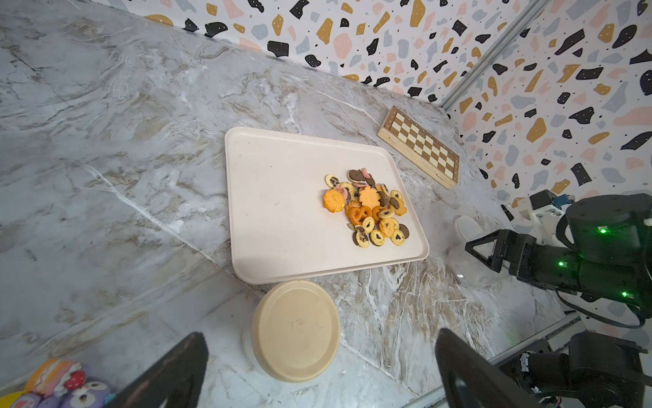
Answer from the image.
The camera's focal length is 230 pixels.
[request] How far do I need to slide sideways to line up with the beige round lid in cm? Tell me briefly.
[reply] 2.4 cm left or so.
[request] What advance is still needed to bring the fingertips level with the beige round lid in cm? Tell me briefly.
[reply] 7.7 cm ahead.
